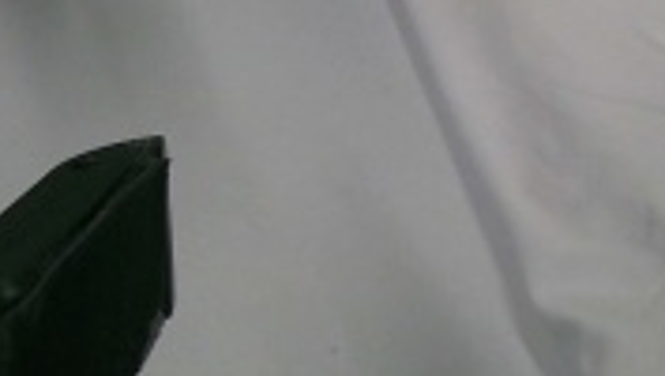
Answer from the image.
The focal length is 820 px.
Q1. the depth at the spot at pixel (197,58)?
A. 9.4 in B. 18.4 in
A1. A.

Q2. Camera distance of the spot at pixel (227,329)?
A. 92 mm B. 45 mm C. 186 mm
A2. C.

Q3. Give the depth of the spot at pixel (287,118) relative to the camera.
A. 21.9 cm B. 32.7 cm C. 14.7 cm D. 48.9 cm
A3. A.

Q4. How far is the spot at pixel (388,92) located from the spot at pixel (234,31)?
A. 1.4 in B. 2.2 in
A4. B.

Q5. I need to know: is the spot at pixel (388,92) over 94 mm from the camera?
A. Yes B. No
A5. A.

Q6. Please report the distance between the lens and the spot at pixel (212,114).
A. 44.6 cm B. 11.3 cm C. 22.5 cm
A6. C.

